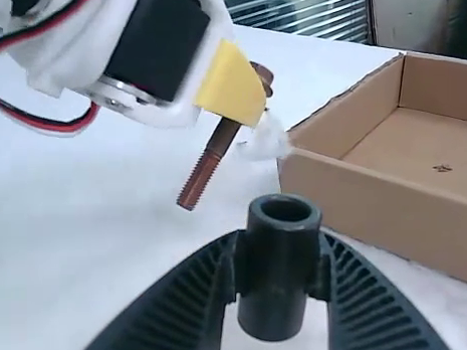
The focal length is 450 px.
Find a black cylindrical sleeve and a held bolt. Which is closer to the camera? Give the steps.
Black cylindrical sleeve: pixel (276, 287), depth ≈ 11.7 cm
Held bolt: pixel (215, 157), depth ≈ 19.0 cm
Depths: 11.7 < 19.0
Closer to the camera: black cylindrical sleeve
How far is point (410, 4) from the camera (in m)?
1.261
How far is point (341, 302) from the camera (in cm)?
9.8
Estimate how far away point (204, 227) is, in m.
0.235
